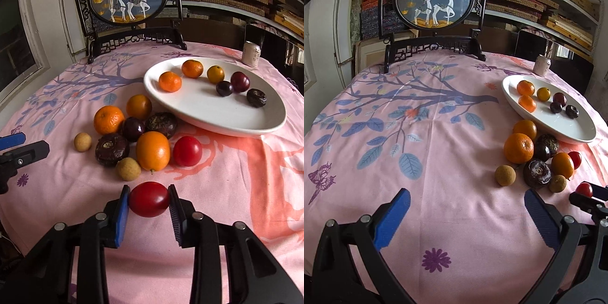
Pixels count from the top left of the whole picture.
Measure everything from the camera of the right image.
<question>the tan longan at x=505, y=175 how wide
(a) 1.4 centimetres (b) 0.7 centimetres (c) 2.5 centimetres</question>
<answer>c</answer>
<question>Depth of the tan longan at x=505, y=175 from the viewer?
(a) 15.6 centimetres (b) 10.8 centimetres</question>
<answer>a</answer>
